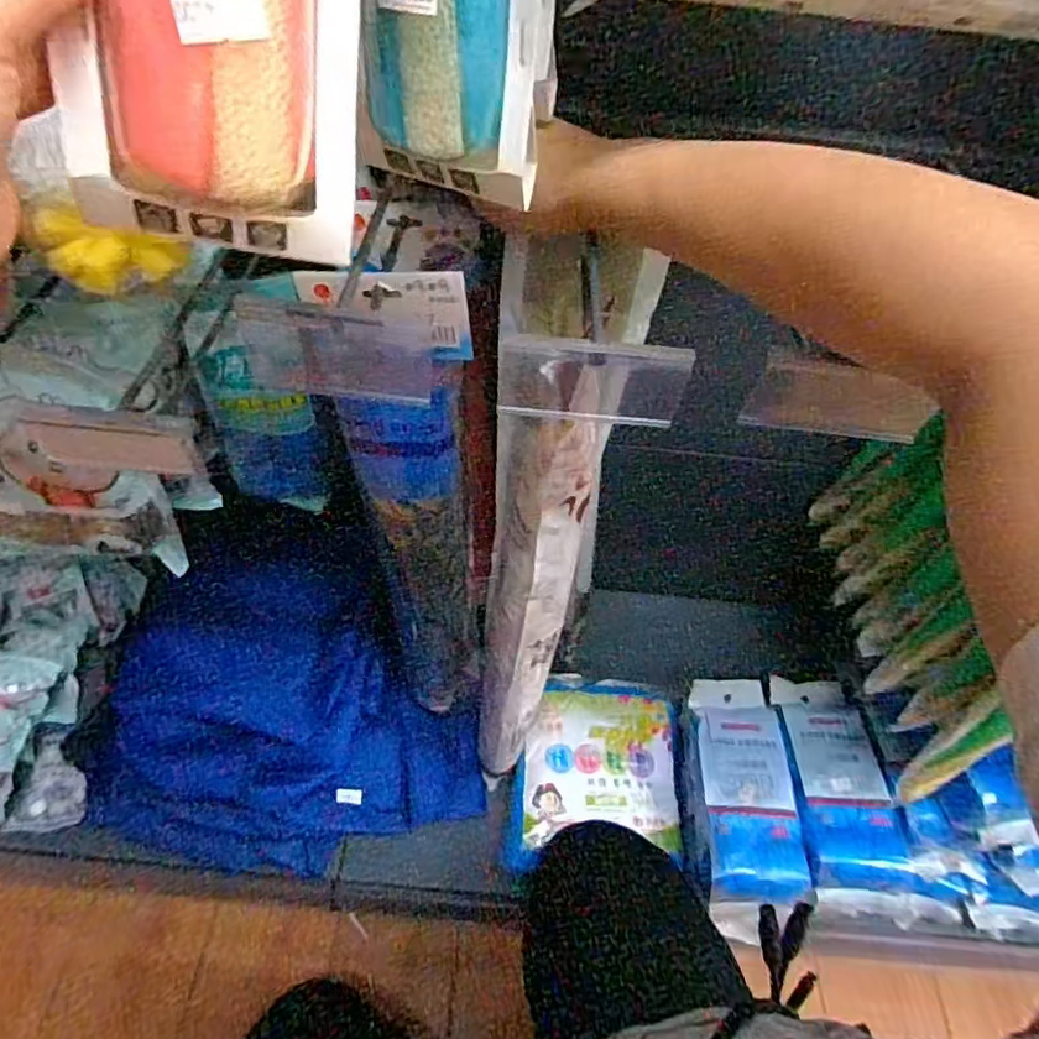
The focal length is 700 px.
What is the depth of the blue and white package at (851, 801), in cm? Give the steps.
Opposite edges: (818, 680), (873, 918)
Actual size ≈ 25.4 cm
Size in pixels = √((873 - 818)² + (918 - 680)²) = 244 px
Depth = focal length × actual size / size in pixels = 700 × 25.4 / 244 = 72.9 cm
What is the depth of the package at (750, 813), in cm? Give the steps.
Opposite edges: (707, 680), (756, 946)
Actual size ≈ 27.6 cm
Size in pixels = √((756 - 707)² + (946 - 680)²) = 270 px
Depth = focal length × actual size / size in pixels = 700 × 27.6 / 270 = 71.6 cm
